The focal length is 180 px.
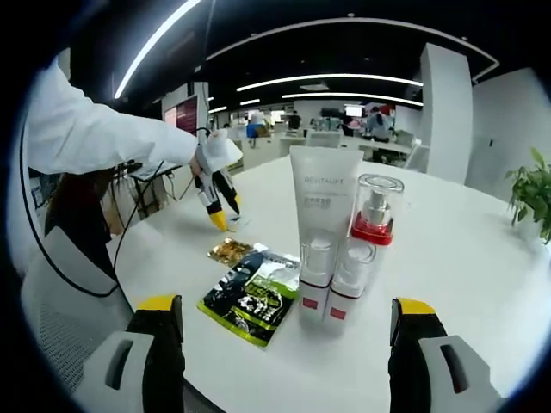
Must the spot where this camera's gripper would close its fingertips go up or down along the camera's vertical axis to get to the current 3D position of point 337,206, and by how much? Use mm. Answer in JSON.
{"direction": "up", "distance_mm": 62}

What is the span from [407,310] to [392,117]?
5700mm

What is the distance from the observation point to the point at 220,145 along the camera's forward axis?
0.293 meters

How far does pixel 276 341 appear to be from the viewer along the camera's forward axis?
0.170 metres

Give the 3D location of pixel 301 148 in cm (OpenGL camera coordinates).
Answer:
(1.2, 5.4, -14.2)

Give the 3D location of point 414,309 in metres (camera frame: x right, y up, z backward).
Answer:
(0.070, -0.052, -0.071)

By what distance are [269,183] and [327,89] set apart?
5215mm

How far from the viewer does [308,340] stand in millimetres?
170

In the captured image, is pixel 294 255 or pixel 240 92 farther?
pixel 240 92

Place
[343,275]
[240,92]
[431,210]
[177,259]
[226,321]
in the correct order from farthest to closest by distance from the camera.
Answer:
[240,92]
[431,210]
[177,259]
[226,321]
[343,275]

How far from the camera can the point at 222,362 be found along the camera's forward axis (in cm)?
14.1

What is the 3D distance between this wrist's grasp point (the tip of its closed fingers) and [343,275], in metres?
0.034

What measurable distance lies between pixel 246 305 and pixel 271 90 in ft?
19.352

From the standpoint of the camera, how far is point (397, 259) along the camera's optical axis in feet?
0.901

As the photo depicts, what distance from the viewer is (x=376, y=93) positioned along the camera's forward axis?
387.3 cm

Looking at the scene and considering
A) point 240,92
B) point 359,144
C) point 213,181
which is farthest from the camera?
point 240,92

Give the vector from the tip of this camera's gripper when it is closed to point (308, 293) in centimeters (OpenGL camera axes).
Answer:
(0.9, -1.8, -2.7)

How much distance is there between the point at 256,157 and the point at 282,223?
2692mm

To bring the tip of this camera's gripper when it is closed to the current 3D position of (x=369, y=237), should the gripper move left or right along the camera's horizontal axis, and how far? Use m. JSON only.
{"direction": "right", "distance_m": 0.055}

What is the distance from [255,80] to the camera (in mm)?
4039

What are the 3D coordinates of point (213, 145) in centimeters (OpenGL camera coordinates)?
(-13.0, 12.3, -29.0)

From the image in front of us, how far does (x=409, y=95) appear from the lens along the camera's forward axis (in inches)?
134.61

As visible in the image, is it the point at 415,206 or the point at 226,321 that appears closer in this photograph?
the point at 226,321

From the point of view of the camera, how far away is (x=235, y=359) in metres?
0.147

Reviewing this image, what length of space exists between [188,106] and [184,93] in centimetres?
411.9

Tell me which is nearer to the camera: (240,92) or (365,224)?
(365,224)

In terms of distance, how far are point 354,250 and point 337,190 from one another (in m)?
0.051
